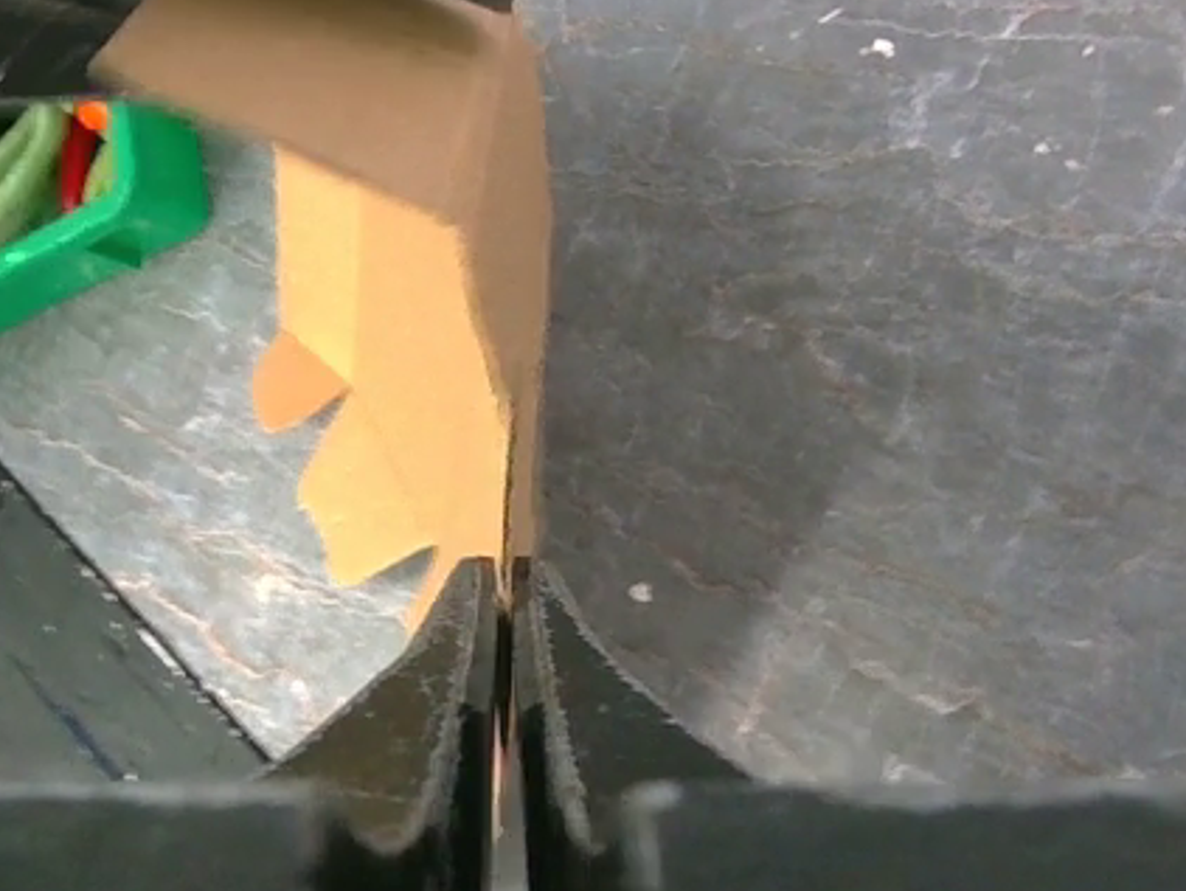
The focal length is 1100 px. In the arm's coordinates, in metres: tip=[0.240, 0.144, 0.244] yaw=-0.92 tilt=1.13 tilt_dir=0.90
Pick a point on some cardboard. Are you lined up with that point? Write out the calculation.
Cardboard: at (394, 94)
Going straight down, the gripper lands at: (840, 621)
Error right in the image ≈ -0.016 m
Error up in the image ≈ 0.074 m
Image right, in the arm's axes = (cos(yaw), sin(yaw)) = (cos(-0.92), sin(-0.92)) = (0.606, -0.796)
Image up, in the arm's axes = (-sin(yaw), cos(yaw)) = (0.796, 0.606)
Move = error right × image right + error up × image up = -0.016 × (0.606, -0.796) + 0.074 × (0.796, 0.606) = (0.049, 0.058) m
New position = tip + move = (0.240, 0.144) + (0.049, 0.058) = (0.289, 0.202) m
Length of the move = √(0.049² + 0.058²) = 0.076 m
Lined up (within 0.02 m)? 0.076 ≥ 0.02, so no
